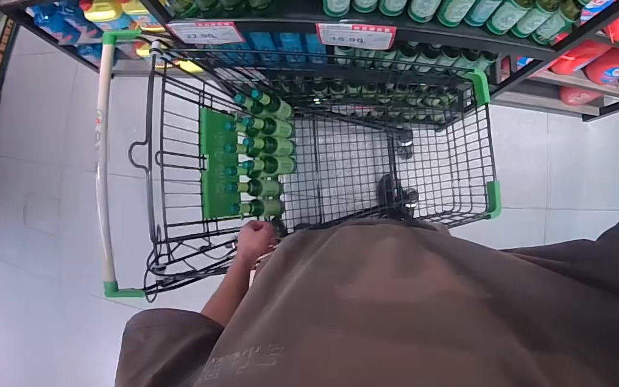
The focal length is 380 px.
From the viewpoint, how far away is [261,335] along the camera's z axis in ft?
0.995

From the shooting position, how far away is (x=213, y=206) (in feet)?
2.826

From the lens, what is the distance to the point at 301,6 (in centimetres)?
63.6

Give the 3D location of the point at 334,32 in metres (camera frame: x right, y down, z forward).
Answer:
(0.039, -0.293, 0.642)

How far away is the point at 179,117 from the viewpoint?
774mm

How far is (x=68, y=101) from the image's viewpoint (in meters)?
1.484

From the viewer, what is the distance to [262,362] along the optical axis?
269 millimetres

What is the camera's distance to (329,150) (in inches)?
44.00

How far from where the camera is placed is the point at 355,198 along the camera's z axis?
3.787ft

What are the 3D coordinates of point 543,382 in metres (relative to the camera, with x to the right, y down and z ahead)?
(0.143, 0.129, 0.187)

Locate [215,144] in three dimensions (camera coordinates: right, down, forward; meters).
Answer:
(-0.226, -0.110, 0.870)

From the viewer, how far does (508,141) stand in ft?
4.905
